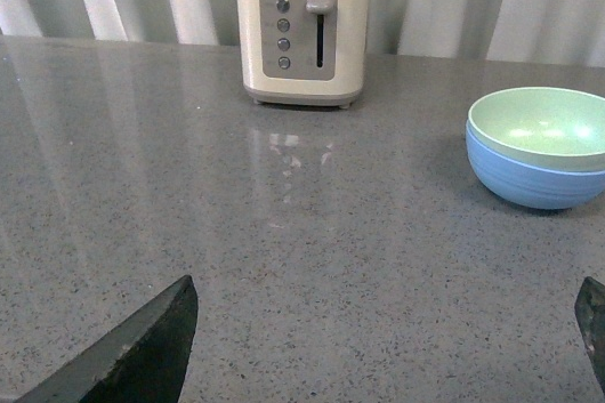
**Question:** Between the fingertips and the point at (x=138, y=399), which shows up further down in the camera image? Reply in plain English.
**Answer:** The point at (x=138, y=399) is further down in the camera image.

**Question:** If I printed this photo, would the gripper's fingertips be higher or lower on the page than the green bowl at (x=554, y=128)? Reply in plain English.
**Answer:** In the photo, the gripper's fingertips appear lower than the green bowl at (x=554, y=128).

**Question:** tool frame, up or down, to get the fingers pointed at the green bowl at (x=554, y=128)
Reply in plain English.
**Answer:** Move the gripper down.

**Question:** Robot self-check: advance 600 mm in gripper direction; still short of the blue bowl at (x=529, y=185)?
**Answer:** no

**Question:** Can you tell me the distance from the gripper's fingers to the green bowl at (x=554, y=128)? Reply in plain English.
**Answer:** About 404 mm straight-line.

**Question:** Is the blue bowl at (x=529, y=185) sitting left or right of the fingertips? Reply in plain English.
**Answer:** right

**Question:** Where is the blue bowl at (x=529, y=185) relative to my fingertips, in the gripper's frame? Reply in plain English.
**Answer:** Move the gripper 139 mm right, 100 mm down and 235 mm forward.

